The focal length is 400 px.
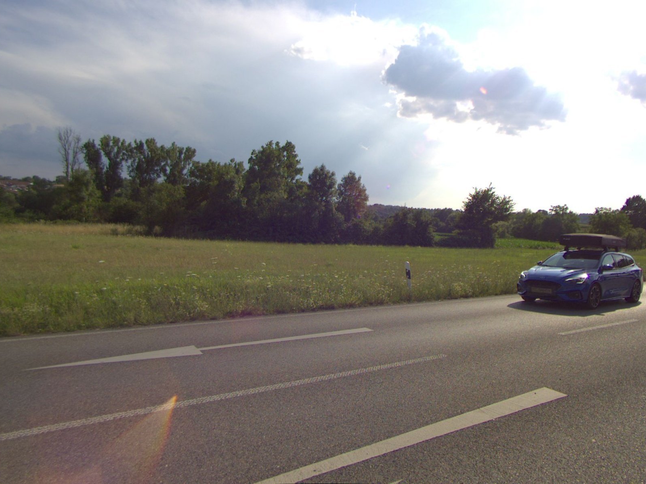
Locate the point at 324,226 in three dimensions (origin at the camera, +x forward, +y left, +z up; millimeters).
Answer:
(49840, -259, 1853)

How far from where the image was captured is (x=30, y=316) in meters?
6.77

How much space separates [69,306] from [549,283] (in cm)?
1141

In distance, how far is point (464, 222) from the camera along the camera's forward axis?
60.0 m

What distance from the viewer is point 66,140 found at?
70293 millimetres

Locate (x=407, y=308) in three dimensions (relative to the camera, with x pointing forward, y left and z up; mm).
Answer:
(9013, -1920, -1449)

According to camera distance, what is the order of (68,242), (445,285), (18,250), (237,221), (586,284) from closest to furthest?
(586,284) → (445,285) → (18,250) → (68,242) → (237,221)

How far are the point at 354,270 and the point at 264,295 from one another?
4266mm

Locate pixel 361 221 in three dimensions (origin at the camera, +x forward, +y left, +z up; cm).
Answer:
(5161, -506, 254)

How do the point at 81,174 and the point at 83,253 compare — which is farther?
the point at 81,174

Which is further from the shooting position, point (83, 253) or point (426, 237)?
point (426, 237)

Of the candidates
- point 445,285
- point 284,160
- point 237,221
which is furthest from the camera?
point 284,160

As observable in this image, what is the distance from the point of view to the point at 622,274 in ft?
36.5

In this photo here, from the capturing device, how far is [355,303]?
31.9 feet

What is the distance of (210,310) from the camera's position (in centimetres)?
823

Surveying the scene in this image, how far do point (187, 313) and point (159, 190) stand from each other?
123 feet

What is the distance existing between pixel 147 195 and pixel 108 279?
3528 cm

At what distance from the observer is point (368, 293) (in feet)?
33.2

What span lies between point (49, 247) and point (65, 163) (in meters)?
67.6

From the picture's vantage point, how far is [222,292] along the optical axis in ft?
28.3

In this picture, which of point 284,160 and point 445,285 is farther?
point 284,160

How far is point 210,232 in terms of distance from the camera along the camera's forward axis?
4393 centimetres

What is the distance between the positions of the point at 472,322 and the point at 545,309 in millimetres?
2774
